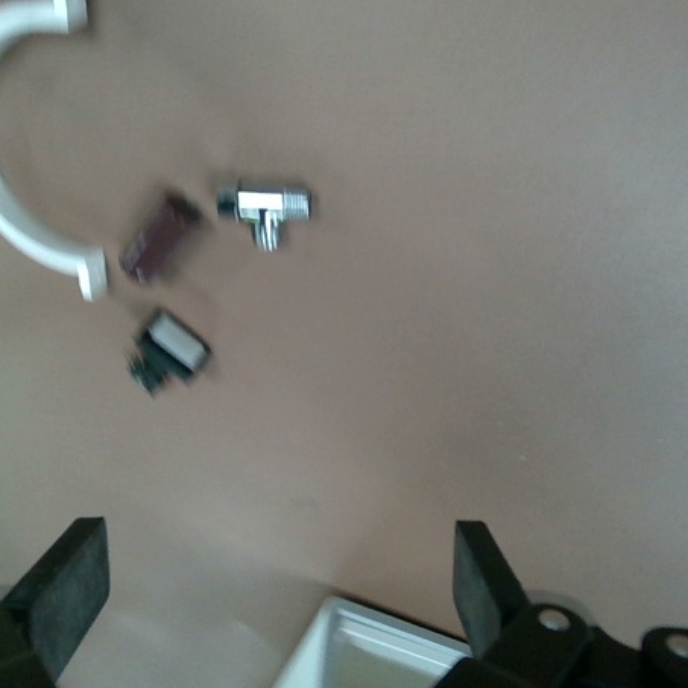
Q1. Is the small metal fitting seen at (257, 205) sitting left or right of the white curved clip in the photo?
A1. right

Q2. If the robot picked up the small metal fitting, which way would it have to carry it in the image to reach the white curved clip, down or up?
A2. up

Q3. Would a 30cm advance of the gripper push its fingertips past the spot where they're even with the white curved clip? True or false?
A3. true

